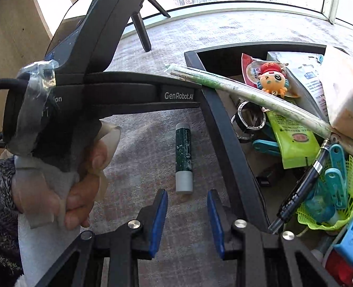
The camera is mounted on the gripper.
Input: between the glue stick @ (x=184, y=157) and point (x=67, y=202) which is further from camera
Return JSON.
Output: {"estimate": "glue stick @ (x=184, y=157)"}
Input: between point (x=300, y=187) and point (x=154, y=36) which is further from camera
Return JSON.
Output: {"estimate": "point (x=154, y=36)"}
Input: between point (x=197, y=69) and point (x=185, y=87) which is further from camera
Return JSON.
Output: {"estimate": "point (x=197, y=69)"}
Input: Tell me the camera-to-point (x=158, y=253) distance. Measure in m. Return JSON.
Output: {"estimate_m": 0.122}
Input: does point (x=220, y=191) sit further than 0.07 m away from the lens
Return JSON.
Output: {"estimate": true}
